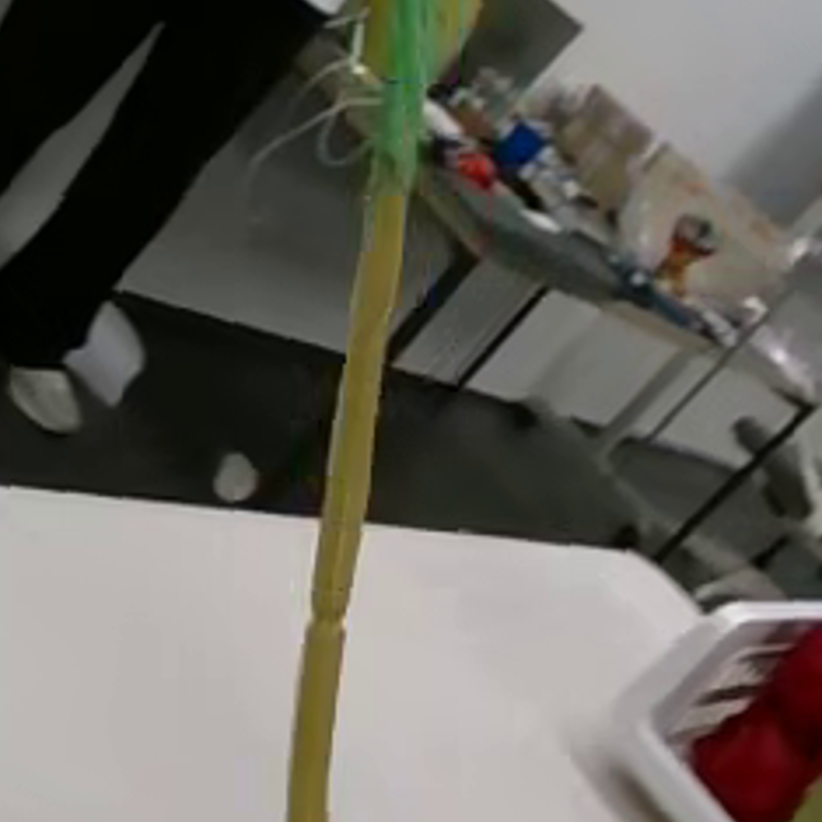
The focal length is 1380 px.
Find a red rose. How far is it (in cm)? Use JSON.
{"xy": [753, 767], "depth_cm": 81.9}
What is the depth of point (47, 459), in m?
2.19
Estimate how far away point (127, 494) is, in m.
2.27
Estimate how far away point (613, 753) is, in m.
0.85
